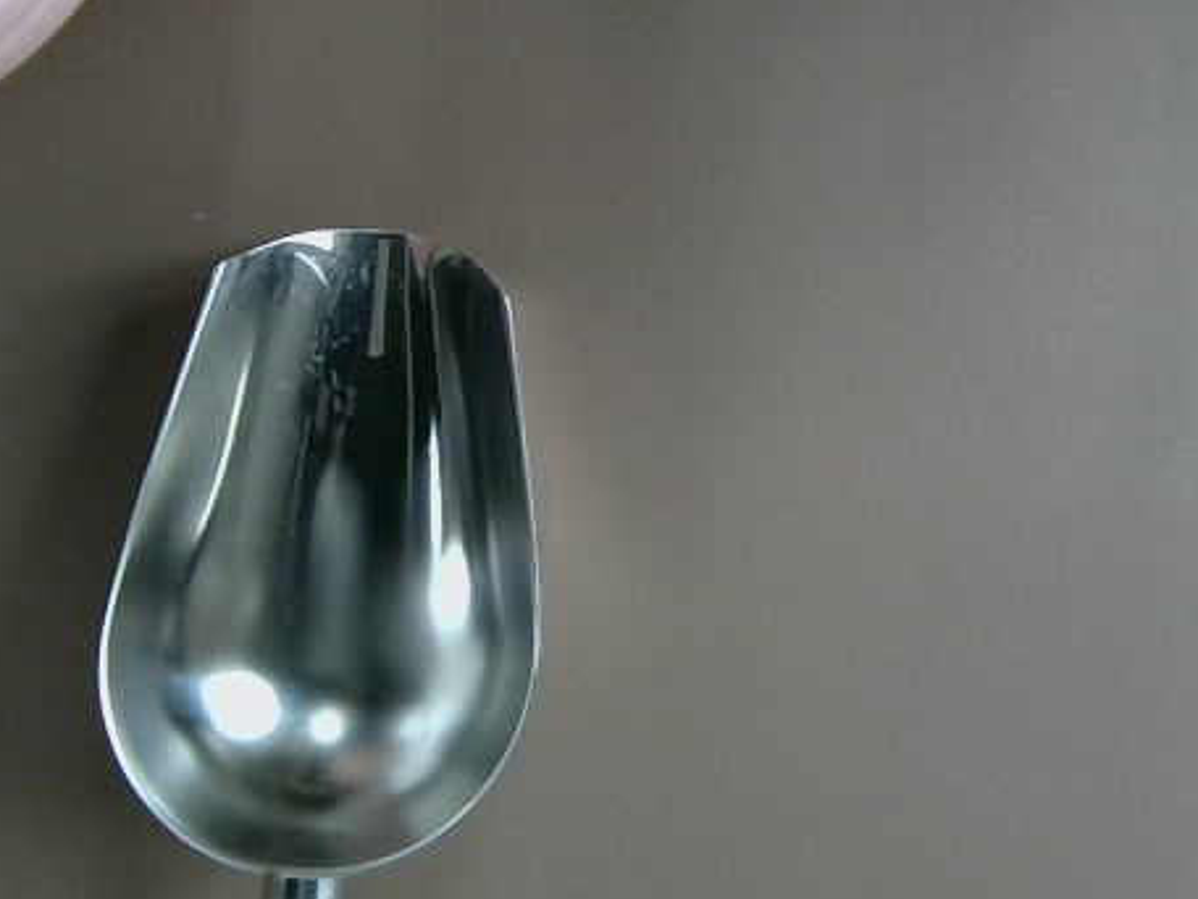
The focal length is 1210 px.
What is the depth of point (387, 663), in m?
0.29
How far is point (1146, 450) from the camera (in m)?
0.33
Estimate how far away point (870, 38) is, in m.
0.32
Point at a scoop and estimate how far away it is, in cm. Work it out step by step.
Location: (321, 626)
Endpoints: (256, 871), (433, 244)
Size in pixels = √((433 - 256)² + (871 - 244)²) = 652 px
Physical size ≈ 15.2 cm
Depth = focal length × physical size / size in pixels = 1210 × 15.2 / 652 = 28.2 cm
